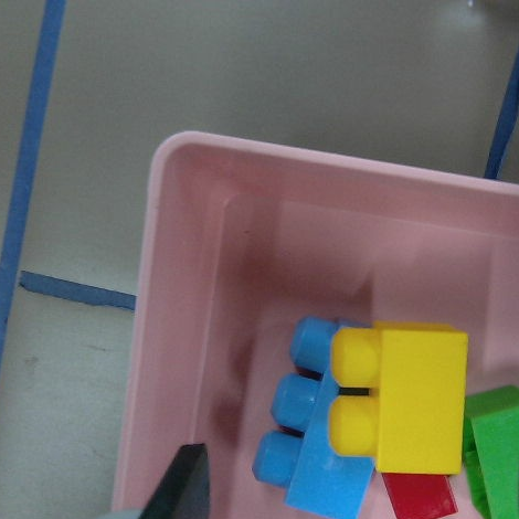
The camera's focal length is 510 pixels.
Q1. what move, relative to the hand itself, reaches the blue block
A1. left 14 millimeters; down 68 millimeters; forward 99 millimeters

